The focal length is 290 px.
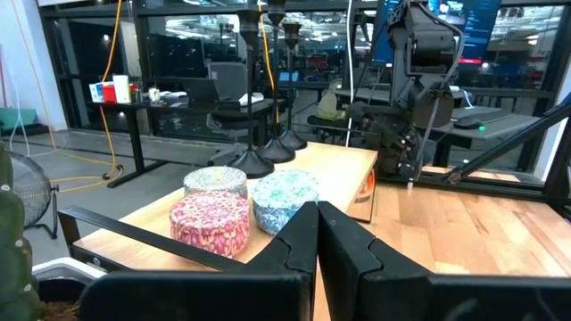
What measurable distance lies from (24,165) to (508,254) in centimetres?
238.8

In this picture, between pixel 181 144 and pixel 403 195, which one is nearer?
pixel 403 195

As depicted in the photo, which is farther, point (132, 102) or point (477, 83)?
point (477, 83)

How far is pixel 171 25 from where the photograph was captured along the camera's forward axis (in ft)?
11.608

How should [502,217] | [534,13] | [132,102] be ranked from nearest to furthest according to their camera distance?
[502,217]
[132,102]
[534,13]

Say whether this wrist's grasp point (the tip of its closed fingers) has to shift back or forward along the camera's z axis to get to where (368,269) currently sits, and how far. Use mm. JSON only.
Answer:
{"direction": "back", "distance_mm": 50}

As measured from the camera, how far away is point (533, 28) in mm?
2956

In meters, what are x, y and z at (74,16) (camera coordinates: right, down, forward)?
(-2.666, -1.837, 3.563)

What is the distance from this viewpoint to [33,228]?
1964 millimetres

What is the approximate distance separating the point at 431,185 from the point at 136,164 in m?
2.790

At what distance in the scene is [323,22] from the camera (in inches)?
131.99

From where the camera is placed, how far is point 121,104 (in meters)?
2.257

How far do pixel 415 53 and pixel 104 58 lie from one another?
427.0cm

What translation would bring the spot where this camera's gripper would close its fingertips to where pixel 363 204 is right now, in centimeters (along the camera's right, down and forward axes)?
(15.6, 7.1, 52.7)

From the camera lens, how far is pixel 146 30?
3.577 m

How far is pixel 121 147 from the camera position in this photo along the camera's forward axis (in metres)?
3.594

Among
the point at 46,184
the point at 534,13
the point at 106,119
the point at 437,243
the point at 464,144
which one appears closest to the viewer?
the point at 437,243

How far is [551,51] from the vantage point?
2.978m

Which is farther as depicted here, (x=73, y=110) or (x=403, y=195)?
(x=73, y=110)

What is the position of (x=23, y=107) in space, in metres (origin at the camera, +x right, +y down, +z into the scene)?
(-3.295, -0.701, 3.559)

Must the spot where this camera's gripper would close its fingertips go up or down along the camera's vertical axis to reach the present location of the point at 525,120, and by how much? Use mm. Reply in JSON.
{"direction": "up", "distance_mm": 205}

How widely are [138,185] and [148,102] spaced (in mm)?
786

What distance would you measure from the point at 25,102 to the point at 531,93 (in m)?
5.930

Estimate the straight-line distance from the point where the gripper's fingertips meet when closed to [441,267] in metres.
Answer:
0.431

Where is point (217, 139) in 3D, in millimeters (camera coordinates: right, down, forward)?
(-916, -311, 3732)

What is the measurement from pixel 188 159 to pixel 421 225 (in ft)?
10.018

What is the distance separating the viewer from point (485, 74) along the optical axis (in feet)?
10.383
